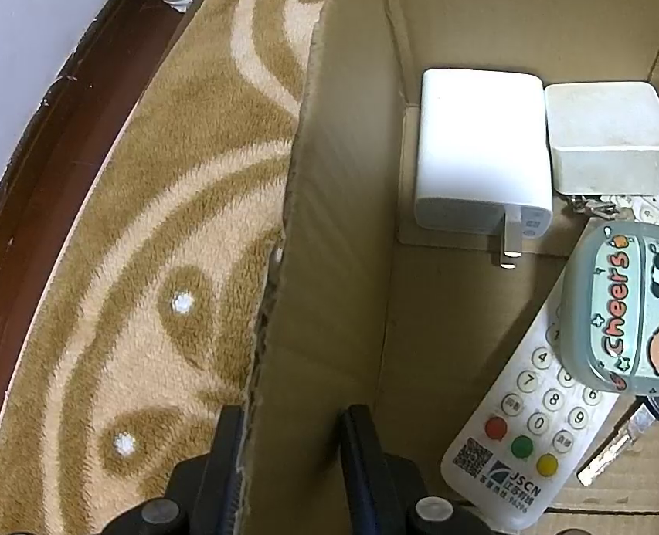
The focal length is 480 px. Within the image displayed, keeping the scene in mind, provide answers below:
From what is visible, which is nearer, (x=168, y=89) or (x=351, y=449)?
(x=351, y=449)

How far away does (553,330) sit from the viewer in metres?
0.15

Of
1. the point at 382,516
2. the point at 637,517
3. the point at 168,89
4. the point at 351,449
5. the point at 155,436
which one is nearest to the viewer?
the point at 382,516

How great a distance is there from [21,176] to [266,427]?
3.367ft

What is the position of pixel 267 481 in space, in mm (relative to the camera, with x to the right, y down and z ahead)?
(-11, 39, 81)

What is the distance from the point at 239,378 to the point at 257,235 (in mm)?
68

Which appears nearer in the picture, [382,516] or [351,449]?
[382,516]

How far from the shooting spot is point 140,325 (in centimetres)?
22.5

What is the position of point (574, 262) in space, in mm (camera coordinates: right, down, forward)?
(76, -3, 134)

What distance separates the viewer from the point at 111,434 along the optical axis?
0.687 feet

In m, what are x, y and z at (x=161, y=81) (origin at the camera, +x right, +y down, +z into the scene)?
(-0.109, -0.126, 0.286)

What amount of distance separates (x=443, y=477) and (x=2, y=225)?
1.01m

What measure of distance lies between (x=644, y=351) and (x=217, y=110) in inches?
9.48

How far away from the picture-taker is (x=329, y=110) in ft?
0.34

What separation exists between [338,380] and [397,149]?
102 millimetres

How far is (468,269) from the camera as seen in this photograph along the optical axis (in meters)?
0.18

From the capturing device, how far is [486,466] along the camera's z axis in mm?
143

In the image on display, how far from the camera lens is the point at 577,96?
162mm

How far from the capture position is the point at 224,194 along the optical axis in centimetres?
23.7

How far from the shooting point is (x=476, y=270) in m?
0.18

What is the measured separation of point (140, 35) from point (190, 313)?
41.61 inches

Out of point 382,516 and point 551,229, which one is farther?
point 551,229

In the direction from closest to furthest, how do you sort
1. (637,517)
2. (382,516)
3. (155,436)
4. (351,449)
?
(382,516) < (351,449) < (637,517) < (155,436)
